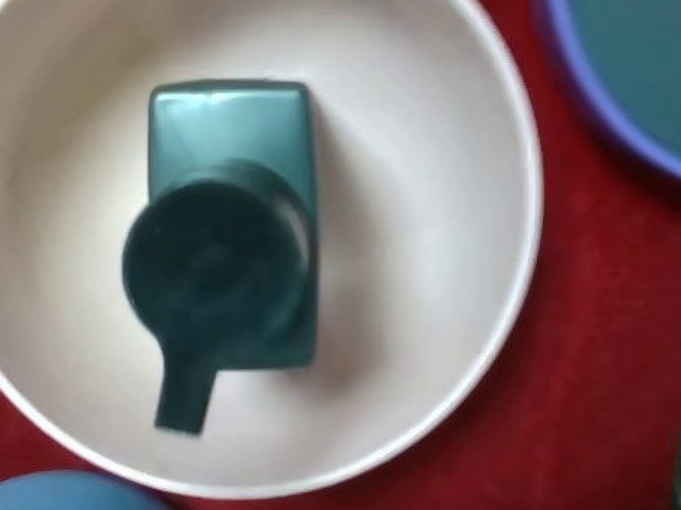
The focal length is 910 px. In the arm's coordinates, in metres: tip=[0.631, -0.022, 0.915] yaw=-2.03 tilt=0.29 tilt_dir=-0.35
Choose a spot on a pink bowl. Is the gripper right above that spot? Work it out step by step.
Pink bowl: at (467, 98)
Spot straight below the gripper: (302, 335)
Gap right in the picture ≈ 0.044 m
Gap up in the picture ≈ 0.053 m
Picture right, in the arm's axes = (cos(yaw), sin(yaw)) = (cos(-2.03), sin(-2.03)) = (-0.443, -0.896)
Picture up, in the arm's axes = (-sin(yaw), cos(yaw)) = (0.896, -0.443)
Move = gap right × picture right + gap up × picture up = 0.044 × (-0.443, -0.896) + 0.053 × (0.896, -0.443) = (0.028, -0.063) m
Target = tip + move = (0.631, -0.022) + (0.028, -0.063) = (0.659, -0.085) m
Distance to move = √(0.028² + (-0.063)²) = 0.069 m
Lined up (within 0.02 m)? 0.069 ≥ 0.02, so no
